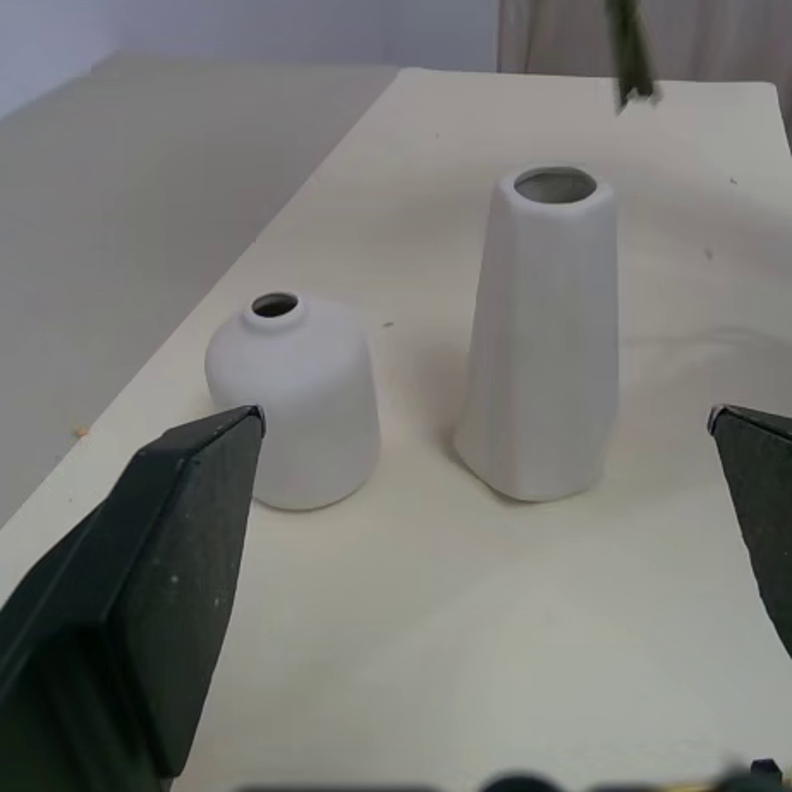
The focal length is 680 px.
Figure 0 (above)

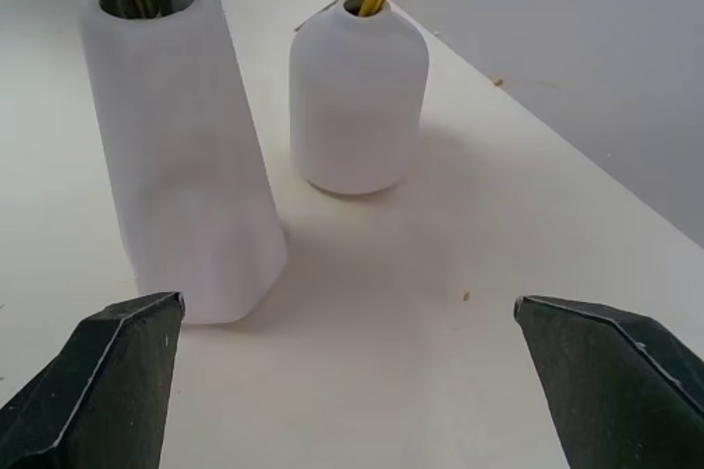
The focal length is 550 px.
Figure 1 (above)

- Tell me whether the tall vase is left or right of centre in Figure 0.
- right
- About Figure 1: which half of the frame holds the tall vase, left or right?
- left
